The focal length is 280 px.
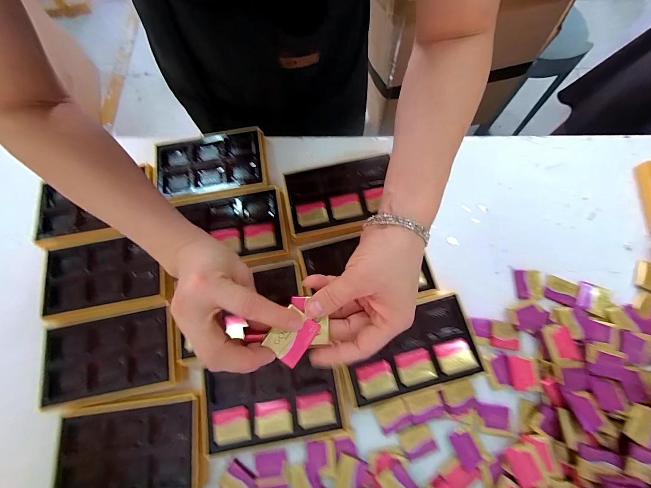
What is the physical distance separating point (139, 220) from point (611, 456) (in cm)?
54.0

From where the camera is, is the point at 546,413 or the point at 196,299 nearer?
the point at 196,299

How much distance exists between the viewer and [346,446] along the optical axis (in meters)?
0.331

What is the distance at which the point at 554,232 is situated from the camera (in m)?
0.403

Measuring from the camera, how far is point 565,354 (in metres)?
0.340

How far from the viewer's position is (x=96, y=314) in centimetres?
36.0

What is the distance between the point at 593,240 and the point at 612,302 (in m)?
0.085

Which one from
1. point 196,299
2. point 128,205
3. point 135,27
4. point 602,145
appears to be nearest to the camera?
point 196,299

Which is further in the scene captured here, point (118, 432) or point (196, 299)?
point (118, 432)

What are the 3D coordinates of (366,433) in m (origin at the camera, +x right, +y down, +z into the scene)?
(0.051, 0.234, 0.341)

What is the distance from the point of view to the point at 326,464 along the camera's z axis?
31.9 cm

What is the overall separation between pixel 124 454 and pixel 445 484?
1.226 feet

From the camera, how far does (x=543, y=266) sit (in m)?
0.385

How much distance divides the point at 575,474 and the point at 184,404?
0.444 meters

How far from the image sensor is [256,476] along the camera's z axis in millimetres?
325

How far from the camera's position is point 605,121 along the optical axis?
82.7 cm

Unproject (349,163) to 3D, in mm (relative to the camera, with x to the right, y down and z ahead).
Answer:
(38, -126, 430)

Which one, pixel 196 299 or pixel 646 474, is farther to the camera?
pixel 646 474

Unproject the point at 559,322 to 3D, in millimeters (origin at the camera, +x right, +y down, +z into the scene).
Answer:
(308, 104, 363)

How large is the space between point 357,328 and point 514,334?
254 mm

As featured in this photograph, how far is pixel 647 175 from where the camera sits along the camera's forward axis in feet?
1.319

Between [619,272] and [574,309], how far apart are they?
0.295 ft

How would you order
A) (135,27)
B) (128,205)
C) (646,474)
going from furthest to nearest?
1. (135,27)
2. (646,474)
3. (128,205)
